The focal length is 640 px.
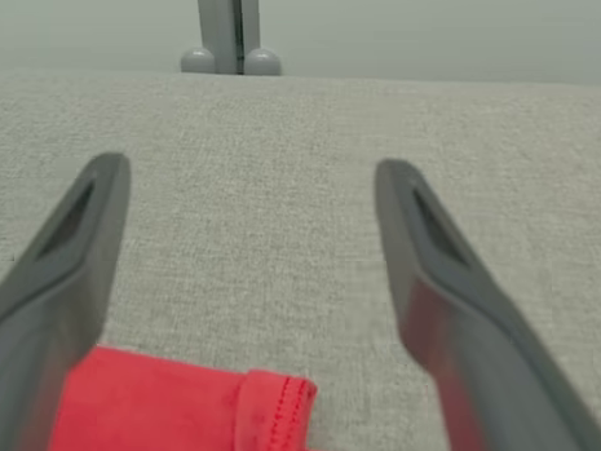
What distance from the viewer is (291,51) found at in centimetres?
65.5

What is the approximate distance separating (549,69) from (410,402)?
53.4 cm

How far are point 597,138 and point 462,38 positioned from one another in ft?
1.116

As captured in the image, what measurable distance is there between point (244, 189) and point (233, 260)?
0.044 m

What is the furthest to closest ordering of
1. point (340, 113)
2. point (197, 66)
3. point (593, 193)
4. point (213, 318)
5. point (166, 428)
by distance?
point (197, 66), point (340, 113), point (593, 193), point (213, 318), point (166, 428)

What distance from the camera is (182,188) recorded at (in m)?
0.276

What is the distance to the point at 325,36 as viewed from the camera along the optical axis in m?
0.640

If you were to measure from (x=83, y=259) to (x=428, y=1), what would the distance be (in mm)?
588

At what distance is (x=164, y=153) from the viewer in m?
0.299

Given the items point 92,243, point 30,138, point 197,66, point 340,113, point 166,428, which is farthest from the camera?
point 197,66

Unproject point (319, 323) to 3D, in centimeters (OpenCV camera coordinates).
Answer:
(0.6, 3.2, 22.0)

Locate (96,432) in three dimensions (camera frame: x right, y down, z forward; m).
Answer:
(-0.055, 0.055, 0.174)

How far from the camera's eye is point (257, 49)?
0.656 m

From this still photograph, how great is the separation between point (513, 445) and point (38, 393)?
51 millimetres

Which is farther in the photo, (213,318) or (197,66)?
(197,66)

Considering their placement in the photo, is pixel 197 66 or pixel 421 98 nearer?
pixel 421 98

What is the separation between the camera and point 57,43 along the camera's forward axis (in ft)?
2.204

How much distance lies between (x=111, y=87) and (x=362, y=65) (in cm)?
35.6

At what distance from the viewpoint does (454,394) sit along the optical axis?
3.19 inches

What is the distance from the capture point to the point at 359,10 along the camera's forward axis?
617 mm

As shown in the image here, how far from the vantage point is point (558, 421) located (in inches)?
2.76

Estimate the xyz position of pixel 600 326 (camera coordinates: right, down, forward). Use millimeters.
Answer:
(100, 33, 224)
